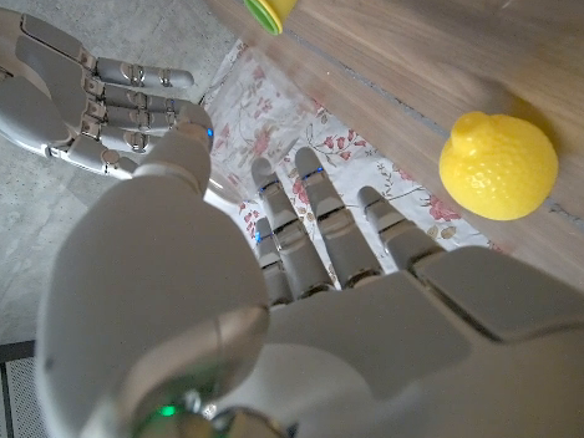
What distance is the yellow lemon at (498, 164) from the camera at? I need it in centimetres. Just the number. 18.5
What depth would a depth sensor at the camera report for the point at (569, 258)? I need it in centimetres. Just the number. 31.9
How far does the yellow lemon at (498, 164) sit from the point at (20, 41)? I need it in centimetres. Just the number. 36.4
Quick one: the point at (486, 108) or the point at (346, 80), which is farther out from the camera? point at (346, 80)
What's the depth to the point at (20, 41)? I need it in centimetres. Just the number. 20.7
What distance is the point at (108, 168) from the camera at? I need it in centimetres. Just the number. 21.6
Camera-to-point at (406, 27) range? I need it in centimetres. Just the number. 21.4
